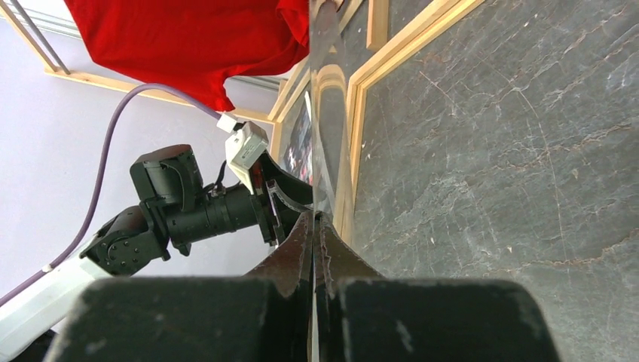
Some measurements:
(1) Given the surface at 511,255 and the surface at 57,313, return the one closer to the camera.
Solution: the surface at 511,255
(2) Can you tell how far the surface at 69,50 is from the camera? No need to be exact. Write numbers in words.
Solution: eighty-one centimetres
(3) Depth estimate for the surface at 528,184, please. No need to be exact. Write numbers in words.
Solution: twenty centimetres
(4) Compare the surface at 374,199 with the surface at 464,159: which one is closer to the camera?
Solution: the surface at 464,159
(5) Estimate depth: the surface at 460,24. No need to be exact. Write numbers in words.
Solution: twenty-eight centimetres
